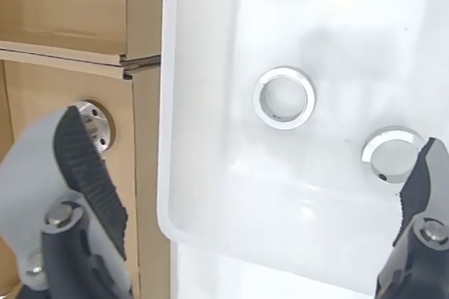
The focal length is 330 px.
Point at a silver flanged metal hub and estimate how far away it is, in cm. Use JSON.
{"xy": [100, 129], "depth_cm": 32.5}
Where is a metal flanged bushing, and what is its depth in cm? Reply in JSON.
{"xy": [267, 111], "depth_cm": 27.1}
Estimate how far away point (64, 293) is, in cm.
6.6
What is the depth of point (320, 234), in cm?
29.6
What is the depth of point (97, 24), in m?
0.303
